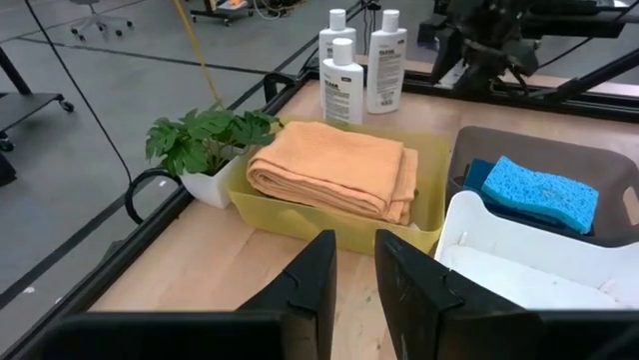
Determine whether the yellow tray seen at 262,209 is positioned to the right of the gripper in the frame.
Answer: No.
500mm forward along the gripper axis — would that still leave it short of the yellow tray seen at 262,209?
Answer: No.
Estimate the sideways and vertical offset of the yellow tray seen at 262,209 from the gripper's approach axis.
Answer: 83mm left; 106mm down.
